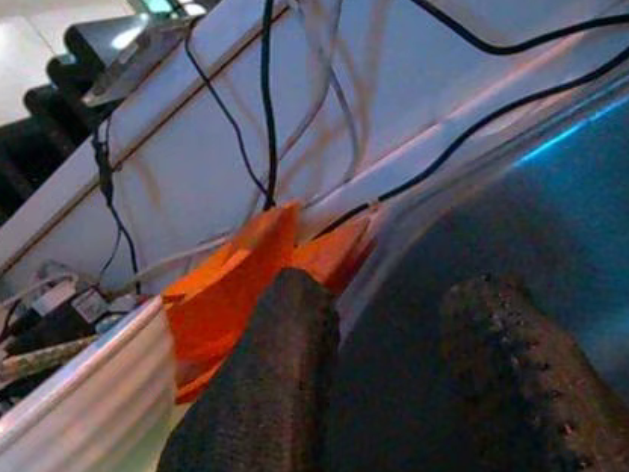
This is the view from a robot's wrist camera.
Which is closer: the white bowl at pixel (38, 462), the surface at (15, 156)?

The white bowl at pixel (38, 462).

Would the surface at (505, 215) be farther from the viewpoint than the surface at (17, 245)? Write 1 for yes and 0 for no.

0

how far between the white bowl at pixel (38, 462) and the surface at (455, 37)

427 mm.

